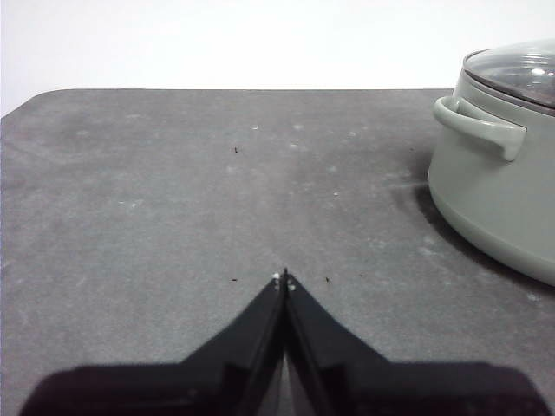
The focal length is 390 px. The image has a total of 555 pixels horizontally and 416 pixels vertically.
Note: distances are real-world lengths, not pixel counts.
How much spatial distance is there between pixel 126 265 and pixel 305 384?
10.44 inches

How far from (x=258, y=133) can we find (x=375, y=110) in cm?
22.3

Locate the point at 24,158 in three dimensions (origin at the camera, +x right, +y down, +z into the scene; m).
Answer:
(-0.313, -0.061, 0.478)

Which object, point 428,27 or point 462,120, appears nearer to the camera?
point 462,120

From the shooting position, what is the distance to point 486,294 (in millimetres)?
303

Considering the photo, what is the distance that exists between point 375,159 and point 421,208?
0.119m

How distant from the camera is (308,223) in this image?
0.377m

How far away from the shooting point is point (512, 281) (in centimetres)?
31.6

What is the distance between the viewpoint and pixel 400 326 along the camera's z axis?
10.78 inches

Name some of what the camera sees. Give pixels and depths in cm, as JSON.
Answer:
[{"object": "pot", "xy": [499, 199], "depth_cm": 29.2}]

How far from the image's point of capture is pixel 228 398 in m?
0.057

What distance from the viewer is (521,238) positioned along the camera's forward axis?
28.6cm

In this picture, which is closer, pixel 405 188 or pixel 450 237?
pixel 450 237

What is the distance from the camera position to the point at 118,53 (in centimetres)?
70.3

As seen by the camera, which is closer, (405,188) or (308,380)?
(308,380)

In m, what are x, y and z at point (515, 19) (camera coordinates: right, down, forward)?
(0.428, -0.350, 0.729)

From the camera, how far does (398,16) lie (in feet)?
2.336

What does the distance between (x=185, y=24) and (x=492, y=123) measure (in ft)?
1.930
